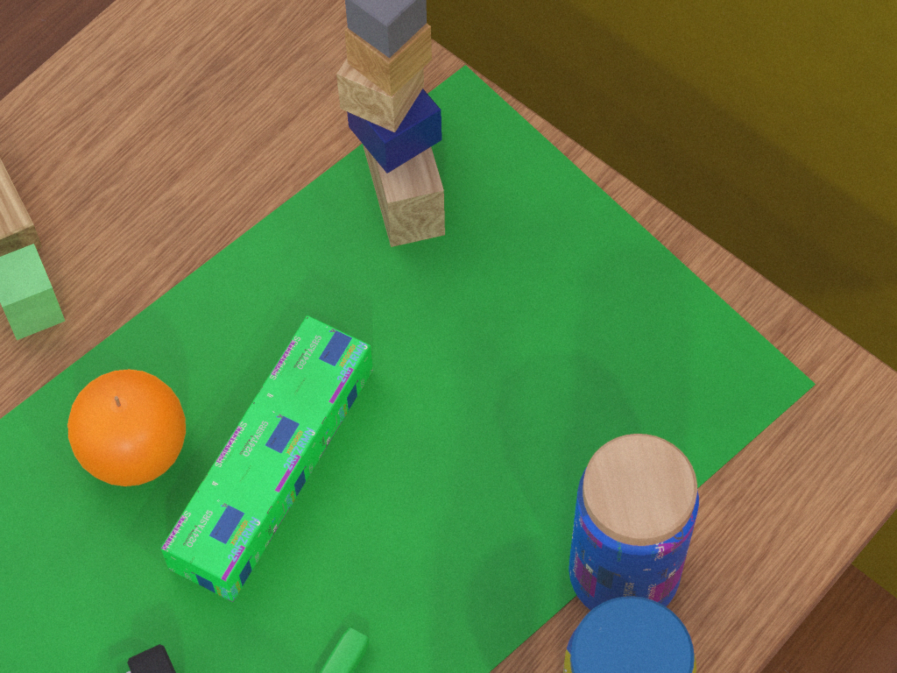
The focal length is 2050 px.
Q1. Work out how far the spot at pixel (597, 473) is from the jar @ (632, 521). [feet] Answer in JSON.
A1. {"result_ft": 0.1}

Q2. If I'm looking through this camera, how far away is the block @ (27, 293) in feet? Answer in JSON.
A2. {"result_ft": 4.3}

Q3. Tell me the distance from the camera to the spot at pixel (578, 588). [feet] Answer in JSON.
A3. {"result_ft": 4.0}

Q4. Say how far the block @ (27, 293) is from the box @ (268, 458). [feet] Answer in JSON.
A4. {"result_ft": 0.6}

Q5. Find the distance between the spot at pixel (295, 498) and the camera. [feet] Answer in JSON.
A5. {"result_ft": 4.2}

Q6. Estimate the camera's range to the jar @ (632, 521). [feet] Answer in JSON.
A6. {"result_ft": 3.7}

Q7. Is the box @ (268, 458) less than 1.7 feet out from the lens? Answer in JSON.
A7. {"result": false}

